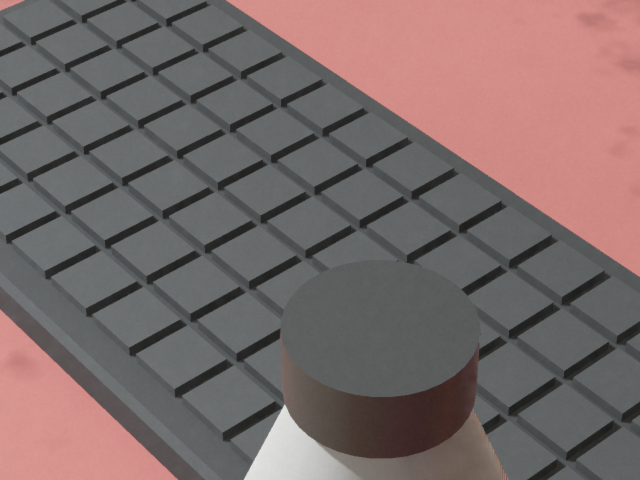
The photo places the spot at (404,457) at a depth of 26 centimetres.
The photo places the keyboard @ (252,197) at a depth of 48 centimetres.
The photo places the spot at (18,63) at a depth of 53 centimetres.
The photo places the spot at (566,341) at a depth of 43 centimetres.
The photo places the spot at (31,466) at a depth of 42 centimetres.
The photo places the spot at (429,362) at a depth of 25 centimetres.
